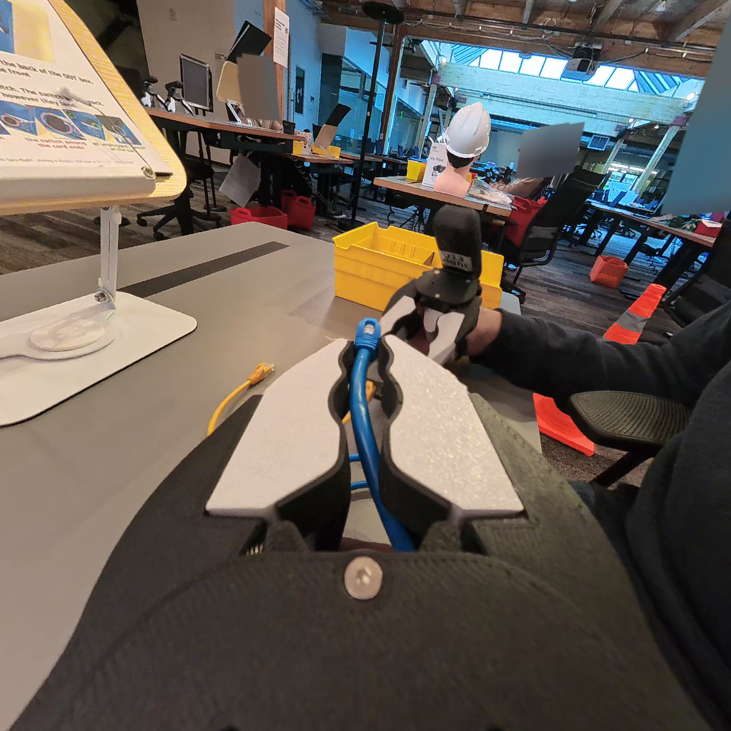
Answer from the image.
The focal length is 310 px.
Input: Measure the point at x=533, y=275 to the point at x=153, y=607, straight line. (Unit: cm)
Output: Approximately 427.5 cm
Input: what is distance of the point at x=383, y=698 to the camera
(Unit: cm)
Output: Approximately 3.8 cm
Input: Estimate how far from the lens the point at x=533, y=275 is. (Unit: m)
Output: Approximately 3.646 m
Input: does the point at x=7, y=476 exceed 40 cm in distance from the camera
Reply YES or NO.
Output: NO
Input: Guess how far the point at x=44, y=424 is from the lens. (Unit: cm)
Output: Approximately 26.4 cm
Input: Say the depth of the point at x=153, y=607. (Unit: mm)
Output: Approximately 49 mm
